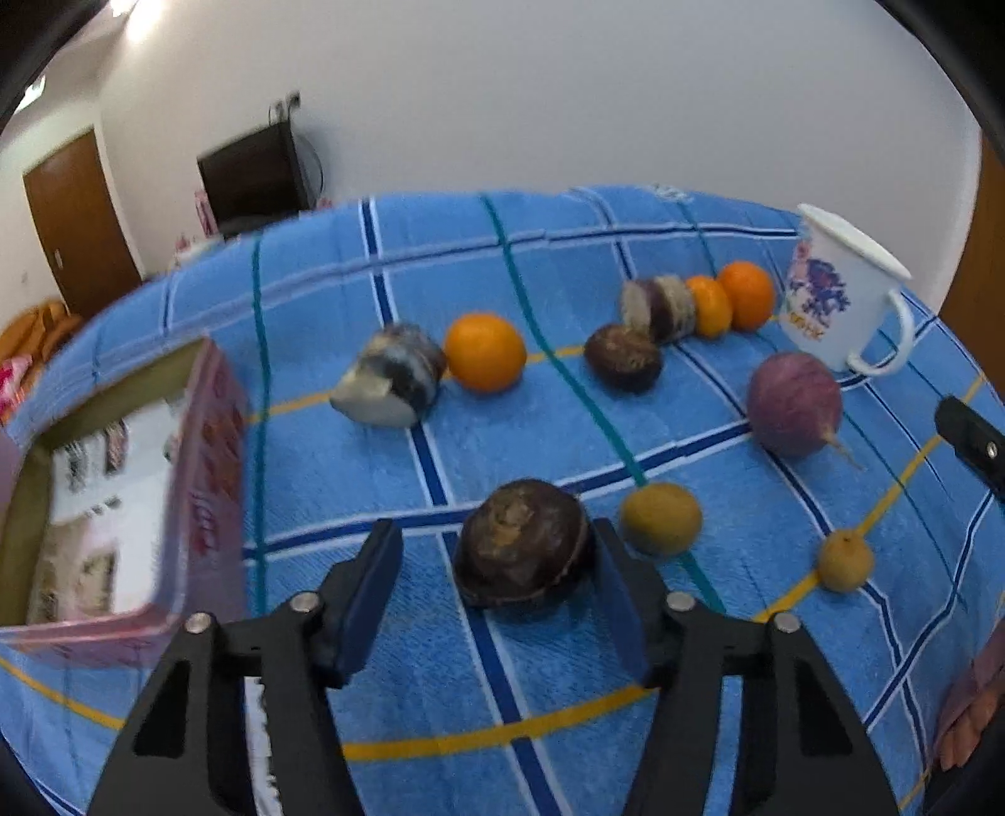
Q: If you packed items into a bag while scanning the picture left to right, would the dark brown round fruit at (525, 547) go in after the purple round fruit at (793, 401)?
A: no
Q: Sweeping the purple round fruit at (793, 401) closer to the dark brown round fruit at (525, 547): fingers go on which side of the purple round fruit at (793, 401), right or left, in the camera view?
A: right
